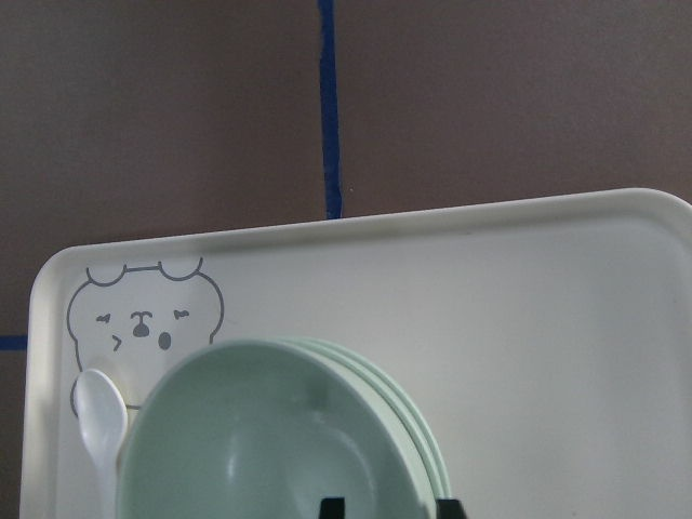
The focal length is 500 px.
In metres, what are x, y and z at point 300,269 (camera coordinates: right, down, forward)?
(-0.027, 0.007, 0.281)

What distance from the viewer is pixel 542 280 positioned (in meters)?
0.24

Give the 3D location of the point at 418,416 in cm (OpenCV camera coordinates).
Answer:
(3.6, 8.0, 25.0)

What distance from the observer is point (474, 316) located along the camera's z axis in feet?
0.83

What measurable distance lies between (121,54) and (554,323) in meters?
0.32

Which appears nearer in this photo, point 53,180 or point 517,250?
point 517,250

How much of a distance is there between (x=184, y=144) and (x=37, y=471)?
0.729 feet

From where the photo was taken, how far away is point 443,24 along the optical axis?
0.28 metres

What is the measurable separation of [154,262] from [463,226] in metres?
0.19

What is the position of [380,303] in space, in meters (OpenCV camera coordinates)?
(0.017, 0.024, 0.266)

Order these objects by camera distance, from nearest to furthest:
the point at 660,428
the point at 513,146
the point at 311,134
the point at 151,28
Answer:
1. the point at 660,428
2. the point at 513,146
3. the point at 311,134
4. the point at 151,28

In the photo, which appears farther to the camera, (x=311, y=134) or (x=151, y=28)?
(x=151, y=28)

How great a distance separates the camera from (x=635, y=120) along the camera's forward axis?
246mm

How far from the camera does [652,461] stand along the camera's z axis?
0.22m

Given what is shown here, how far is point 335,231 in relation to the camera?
275 millimetres

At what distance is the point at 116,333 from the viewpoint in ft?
1.01

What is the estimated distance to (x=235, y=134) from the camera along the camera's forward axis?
1.011ft

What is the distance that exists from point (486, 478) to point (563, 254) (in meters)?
0.11

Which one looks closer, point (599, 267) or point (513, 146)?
point (599, 267)

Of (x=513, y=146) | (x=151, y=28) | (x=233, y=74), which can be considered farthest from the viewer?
(x=151, y=28)

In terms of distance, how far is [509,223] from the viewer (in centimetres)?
25.2

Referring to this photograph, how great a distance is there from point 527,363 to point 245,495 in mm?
148

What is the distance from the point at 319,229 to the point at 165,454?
13.3cm
